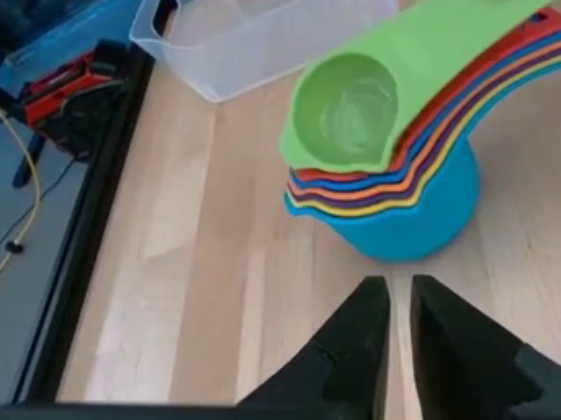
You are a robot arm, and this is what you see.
**How far is the spot at pixel (180, 265) from the spot at pixel (215, 335)? (in centimetres) Digits only.**
6.9

**I'd like the distance from the camera to the spot at pixel (215, 335). (in centimetres) Digits only.**
31.6

**Determine whether the spot at pixel (157, 281) is positioned farther from the camera than the spot at pixel (43, 38).**
No

**Which sits closer to the camera, the spot at pixel (166, 219) or the spot at pixel (164, 401), in this frame?**
spot at pixel (164, 401)

**How far would I have to move to get from the spot at pixel (166, 219) to the spot at pixel (334, 200) in a straight line? (in centimetres) Digits only.**
20.2

**Give me the depth of the spot at pixel (334, 200). (in centimetres) Digits only.**
23.6

**depth of the spot at pixel (180, 265)
(in centimetres) Digits only.**
36.8

**dist the spot at pixel (157, 281) to the spot at pixel (164, 401)? (in centimetres) Digits only.**
8.7

